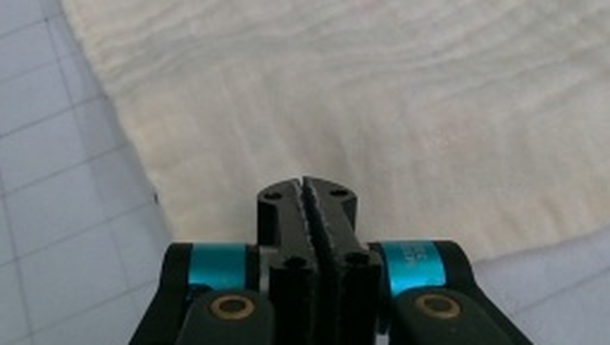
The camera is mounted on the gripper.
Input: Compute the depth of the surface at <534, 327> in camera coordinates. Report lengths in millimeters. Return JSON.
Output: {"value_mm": 106}
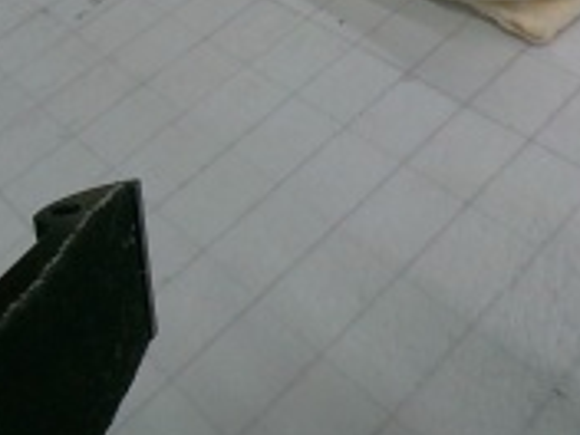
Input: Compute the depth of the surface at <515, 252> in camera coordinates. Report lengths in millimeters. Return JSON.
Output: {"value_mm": 147}
